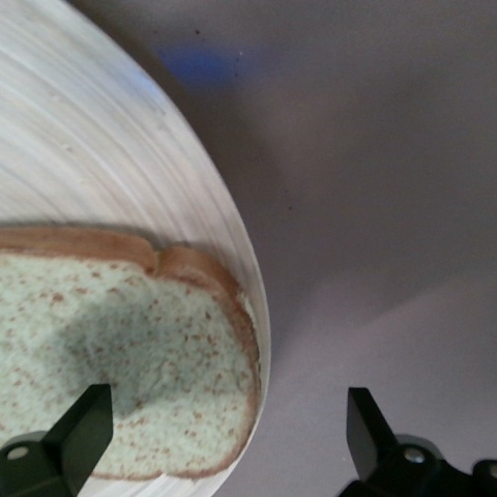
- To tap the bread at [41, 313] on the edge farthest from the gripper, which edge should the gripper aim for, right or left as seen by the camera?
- Left.
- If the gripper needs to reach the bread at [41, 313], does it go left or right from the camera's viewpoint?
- Left.
